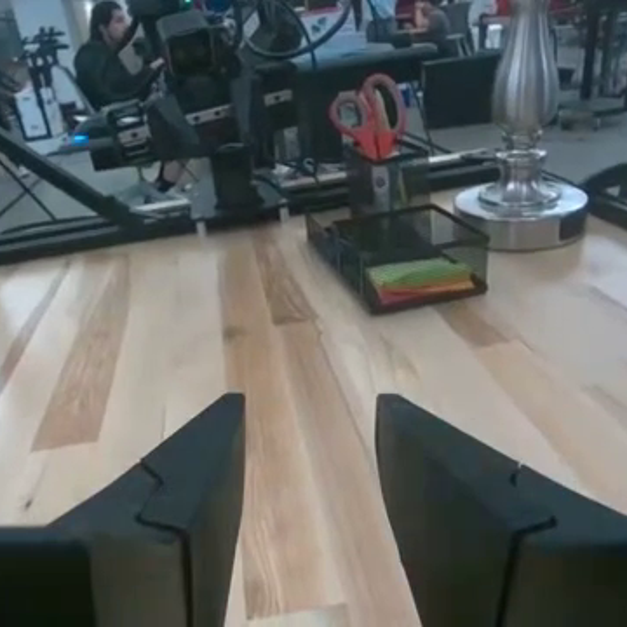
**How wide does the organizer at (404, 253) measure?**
0.147 m

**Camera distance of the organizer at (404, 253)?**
0.505 m

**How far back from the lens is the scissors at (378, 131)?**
0.544 m

